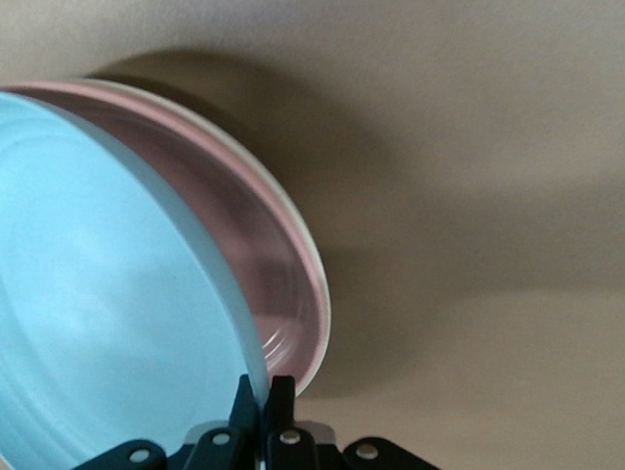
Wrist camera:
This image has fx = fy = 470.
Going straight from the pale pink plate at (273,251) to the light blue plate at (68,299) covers 8.4 cm.
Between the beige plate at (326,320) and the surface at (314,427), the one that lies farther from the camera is the surface at (314,427).
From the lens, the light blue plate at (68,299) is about 18.2 cm away.
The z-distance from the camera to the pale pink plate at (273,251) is 19.3 cm.
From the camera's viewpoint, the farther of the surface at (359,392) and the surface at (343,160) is the surface at (359,392).
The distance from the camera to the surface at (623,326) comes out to 19.9 cm.
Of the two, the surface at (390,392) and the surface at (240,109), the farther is the surface at (390,392).
